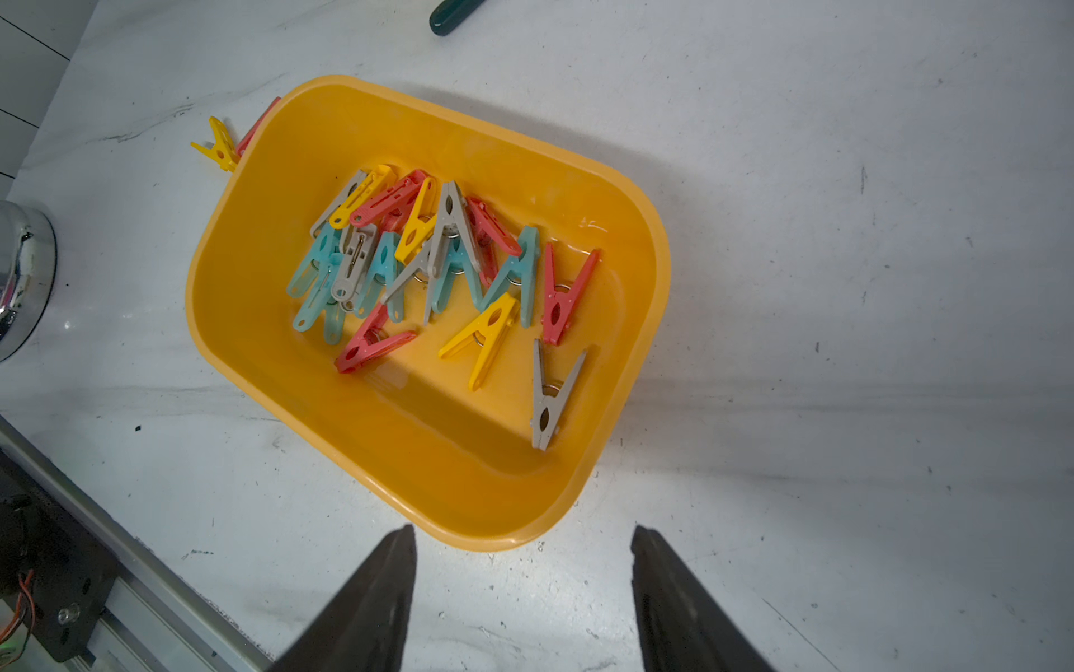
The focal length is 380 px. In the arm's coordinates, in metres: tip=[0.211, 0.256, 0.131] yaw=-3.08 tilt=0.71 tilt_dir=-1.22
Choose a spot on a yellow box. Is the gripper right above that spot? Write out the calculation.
Yellow box: at (434, 442)
Where the gripper would land: (561, 506)
Error right in the image ≈ -0.085 m
Error up in the image ≈ 0.019 m
Image right, in the arm's axes = (cos(yaw), sin(yaw)) = (cos(-3.08), sin(-3.08)) = (-0.998, -0.062)
Image up, in the arm's axes = (-sin(yaw), cos(yaw)) = (0.062, -0.998)
Move = error right · image right + error up · image up = -0.085 · (-0.998, -0.062) + 0.019 · (0.062, -0.998) = (0.086, -0.014) m
New position = tip + move = (0.211, 0.256) + (0.086, -0.014) = (0.297, 0.242) m
Length of the move = √(0.086² + (-0.014)²) = 0.087 m
Lined up (within 0.02 m)? 0.087 ≥ 0.02, so no
